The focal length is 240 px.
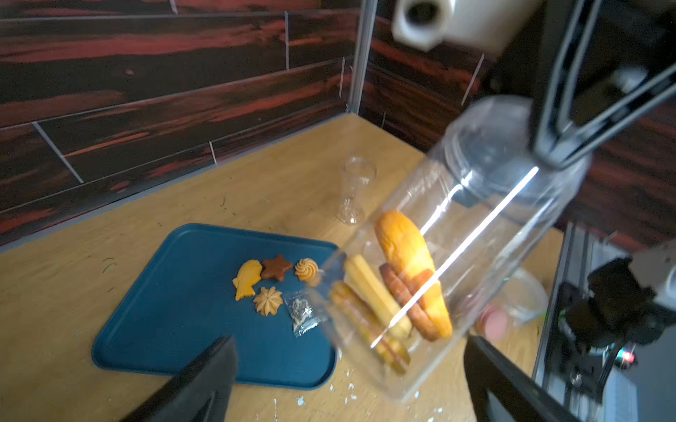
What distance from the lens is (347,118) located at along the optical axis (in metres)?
0.841

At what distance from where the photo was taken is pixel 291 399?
0.299m

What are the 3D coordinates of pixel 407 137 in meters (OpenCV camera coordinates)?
(0.235, -0.229, 0.790)

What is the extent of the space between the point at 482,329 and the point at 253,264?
14.61 inches

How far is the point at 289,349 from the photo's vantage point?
33.4cm

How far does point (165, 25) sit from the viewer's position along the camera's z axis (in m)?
0.410

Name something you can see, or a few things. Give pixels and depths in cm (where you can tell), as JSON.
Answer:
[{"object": "jar", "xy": [486, 219]}, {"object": "small clear packet", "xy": [303, 315]}, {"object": "blue tray", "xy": [163, 311], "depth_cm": 34.8}]

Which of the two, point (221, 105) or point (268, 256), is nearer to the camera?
point (268, 256)

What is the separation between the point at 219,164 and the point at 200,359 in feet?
1.903

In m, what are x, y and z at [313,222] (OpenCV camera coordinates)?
(-0.049, 0.023, 0.499)

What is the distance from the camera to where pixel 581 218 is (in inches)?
22.47

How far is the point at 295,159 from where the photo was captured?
0.639m

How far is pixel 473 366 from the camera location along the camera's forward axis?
0.086m

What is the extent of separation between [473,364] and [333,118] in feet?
2.703

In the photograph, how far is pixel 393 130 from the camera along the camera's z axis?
31.95 inches

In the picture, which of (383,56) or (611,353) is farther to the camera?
(383,56)

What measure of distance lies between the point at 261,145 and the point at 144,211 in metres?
0.317

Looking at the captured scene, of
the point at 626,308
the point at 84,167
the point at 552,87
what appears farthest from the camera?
the point at 84,167
